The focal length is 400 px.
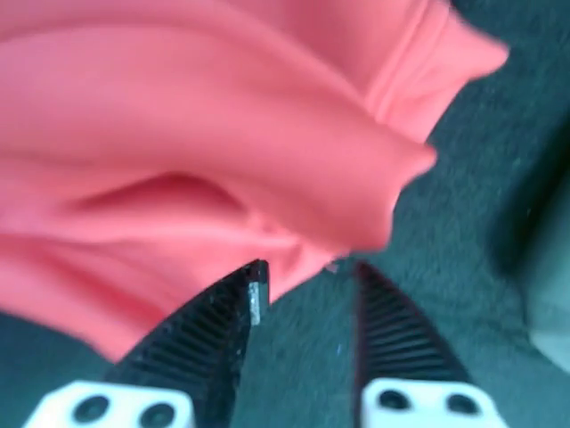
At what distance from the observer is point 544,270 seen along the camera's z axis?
0.137 metres

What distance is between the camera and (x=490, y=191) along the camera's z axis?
15.0 centimetres

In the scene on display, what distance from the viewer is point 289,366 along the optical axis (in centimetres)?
18.8

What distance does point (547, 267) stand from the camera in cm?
13.7

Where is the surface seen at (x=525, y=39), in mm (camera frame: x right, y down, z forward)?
(73, -56, 128)

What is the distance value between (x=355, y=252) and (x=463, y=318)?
0.058m

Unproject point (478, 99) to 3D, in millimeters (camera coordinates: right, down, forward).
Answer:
(62, -39, 136)

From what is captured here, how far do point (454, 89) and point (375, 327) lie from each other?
8.3cm

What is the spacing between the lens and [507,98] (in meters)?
0.136

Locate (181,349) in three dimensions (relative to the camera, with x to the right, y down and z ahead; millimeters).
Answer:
(-26, 31, 92)

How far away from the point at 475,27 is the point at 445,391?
109 mm

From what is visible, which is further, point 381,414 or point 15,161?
point 15,161

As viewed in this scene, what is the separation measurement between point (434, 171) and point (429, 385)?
0.087 meters

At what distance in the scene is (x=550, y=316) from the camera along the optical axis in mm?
137

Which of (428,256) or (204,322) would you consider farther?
(428,256)

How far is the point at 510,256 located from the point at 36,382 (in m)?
0.224

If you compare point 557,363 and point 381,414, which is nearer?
point 381,414

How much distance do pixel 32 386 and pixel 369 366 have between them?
0.189 metres

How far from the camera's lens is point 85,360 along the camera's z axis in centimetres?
18.8

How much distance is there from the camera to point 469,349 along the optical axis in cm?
18.2

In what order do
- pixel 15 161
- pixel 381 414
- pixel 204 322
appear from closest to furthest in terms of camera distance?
pixel 381 414 < pixel 204 322 < pixel 15 161

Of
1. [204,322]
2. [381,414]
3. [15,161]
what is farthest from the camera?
[15,161]

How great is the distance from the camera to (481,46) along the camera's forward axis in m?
0.126
